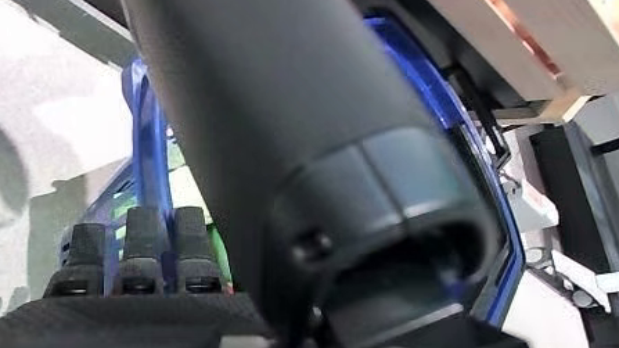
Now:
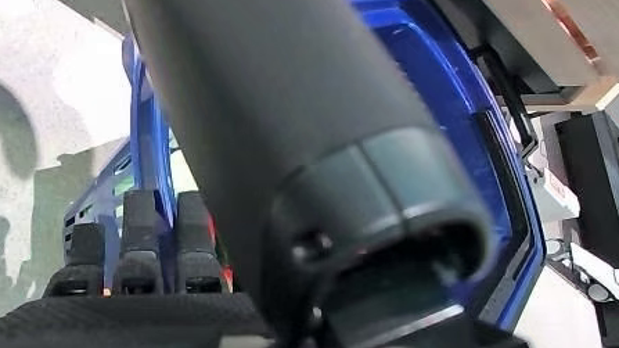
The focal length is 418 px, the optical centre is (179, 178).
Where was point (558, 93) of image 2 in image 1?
[527, 107]
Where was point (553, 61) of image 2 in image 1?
[519, 77]
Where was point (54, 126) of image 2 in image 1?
[48, 154]
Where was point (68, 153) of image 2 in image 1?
[62, 178]
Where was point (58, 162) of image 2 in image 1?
[54, 188]
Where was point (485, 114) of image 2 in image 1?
[459, 128]
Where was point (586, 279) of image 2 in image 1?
[569, 286]
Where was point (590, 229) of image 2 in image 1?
[570, 237]
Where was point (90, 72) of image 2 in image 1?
[83, 99]
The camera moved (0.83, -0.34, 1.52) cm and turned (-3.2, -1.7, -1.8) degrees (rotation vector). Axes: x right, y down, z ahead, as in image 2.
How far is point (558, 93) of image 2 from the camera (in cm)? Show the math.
In image 1: (527, 107)
Lens distortion: small
With the camera's turn undone = (527, 107) rotated by (3.2, 1.7, 1.8) degrees = (555, 92)
Shift in x = 555 - 558 = -3 px, too small to triangulate
Depth by eye ≈ 51.0 cm
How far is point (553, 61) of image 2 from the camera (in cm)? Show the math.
In image 1: (519, 77)
Lens distortion: small
With the camera's turn undone = (519, 77) rotated by (3.2, 1.7, 1.8) degrees = (549, 60)
Shift in x = 549 - 553 = -4 px, too small to triangulate
Depth by eye ≈ 47.0 cm
